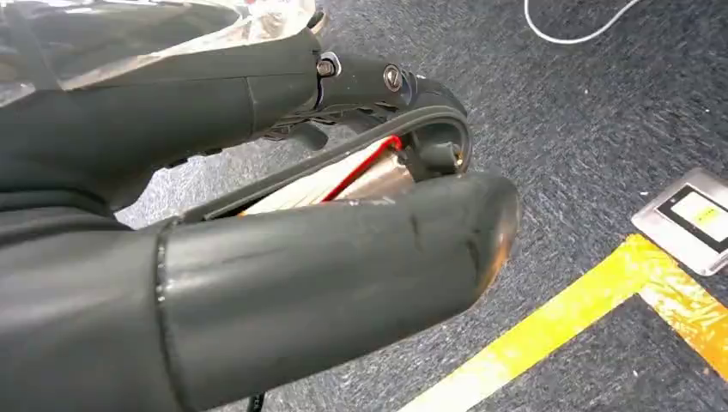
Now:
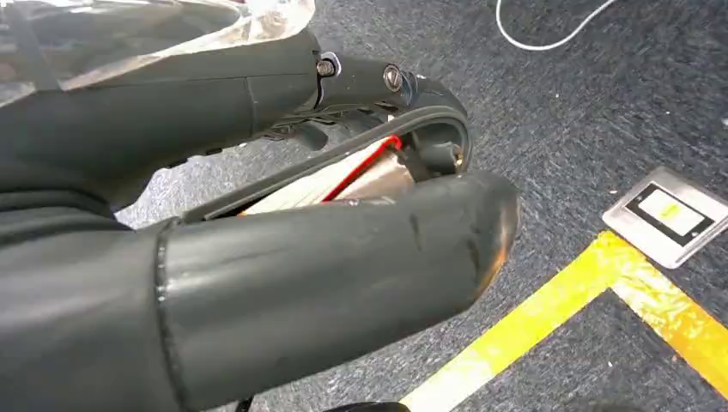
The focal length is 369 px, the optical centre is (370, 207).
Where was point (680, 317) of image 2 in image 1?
[713, 327]
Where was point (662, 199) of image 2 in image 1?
[698, 202]
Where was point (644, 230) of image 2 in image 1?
[676, 234]
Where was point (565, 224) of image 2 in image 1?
[591, 225]
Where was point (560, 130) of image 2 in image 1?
[588, 127]
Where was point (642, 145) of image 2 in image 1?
[677, 144]
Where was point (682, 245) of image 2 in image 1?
[719, 252]
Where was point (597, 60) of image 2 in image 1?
[631, 54]
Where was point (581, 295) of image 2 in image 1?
[606, 300]
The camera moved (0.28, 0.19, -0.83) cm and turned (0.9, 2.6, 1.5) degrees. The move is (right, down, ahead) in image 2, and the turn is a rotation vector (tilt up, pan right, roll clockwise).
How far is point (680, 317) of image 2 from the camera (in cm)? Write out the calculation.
Match in image 1: (713, 327)
Lens distortion: small
Without the rotation = (713, 327) rotated by (-0.9, -2.6, -1.5) degrees = (688, 320)
Shift in x = 688 - 680 = 8 px, too small to triangulate
Depth ≈ 47.1 cm
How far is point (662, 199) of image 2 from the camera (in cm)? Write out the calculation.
Match in image 1: (698, 202)
Lens distortion: small
Without the rotation = (698, 202) rotated by (-0.9, -2.6, -1.5) degrees = (669, 200)
Shift in x = 669 - 662 = 7 px, too small to triangulate
Depth ≈ 53.9 cm
